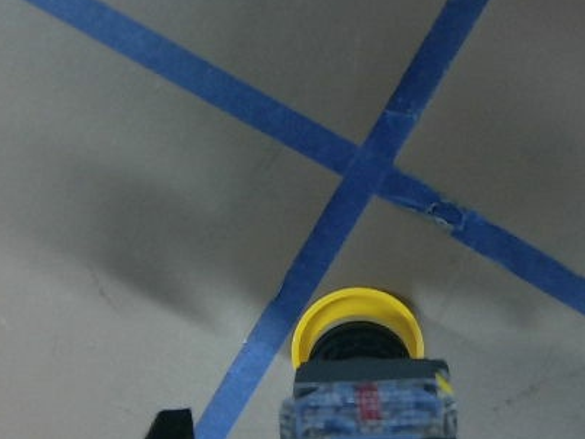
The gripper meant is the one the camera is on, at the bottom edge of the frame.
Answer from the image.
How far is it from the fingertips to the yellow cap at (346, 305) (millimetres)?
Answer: 43
